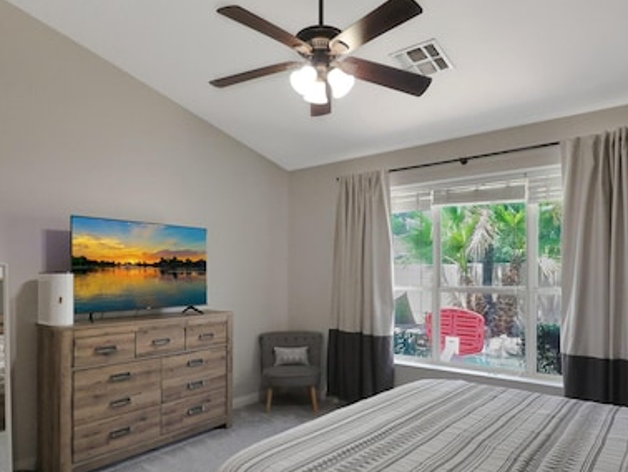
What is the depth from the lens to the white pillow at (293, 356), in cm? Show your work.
Edge pixels: (274, 356), (308, 355)
Physical size across the line of sight ~ 33.2 cm
Size in the image = sqrt((308 - 274)**2 + (356 - 355)**2) = 34 px
Focal length ~ 440 px
Depth = focal length * physical size / size in the image = 440 * 33.2 / 34 = 429.6 cm
